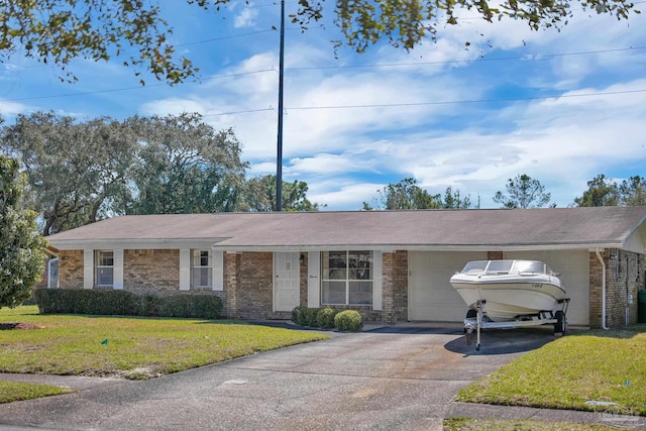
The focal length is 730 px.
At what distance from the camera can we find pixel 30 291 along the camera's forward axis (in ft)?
63.6

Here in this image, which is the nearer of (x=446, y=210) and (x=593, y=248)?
(x=593, y=248)

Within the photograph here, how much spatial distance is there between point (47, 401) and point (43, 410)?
510mm

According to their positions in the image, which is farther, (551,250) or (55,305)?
(55,305)

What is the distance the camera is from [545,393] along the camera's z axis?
9211mm

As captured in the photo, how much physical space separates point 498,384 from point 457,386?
709 millimetres

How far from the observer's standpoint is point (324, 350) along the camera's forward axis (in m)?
14.6

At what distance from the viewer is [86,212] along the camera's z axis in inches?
1898

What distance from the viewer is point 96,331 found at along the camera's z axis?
17.4 m

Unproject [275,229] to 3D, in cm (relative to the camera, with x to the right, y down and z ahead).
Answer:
(-154, 45, 2362)

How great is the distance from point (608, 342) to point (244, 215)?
16.5 metres

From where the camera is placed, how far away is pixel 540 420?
8.12 m

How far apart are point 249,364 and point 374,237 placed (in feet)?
28.0

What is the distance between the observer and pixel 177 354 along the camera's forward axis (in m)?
13.3

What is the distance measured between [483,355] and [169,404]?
250 inches

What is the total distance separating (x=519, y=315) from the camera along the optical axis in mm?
16219

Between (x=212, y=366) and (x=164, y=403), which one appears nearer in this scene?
(x=164, y=403)

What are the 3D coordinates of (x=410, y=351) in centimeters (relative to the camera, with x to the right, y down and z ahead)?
(170, 265, 1426)

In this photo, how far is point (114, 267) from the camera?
24672mm

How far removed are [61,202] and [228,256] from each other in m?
27.6

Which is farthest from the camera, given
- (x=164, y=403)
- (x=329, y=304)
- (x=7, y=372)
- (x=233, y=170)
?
(x=233, y=170)

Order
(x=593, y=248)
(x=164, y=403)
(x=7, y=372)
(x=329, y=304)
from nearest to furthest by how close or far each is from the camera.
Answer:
(x=164, y=403)
(x=7, y=372)
(x=593, y=248)
(x=329, y=304)

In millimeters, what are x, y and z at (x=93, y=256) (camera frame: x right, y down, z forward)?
(-7854, 1415, 25109)
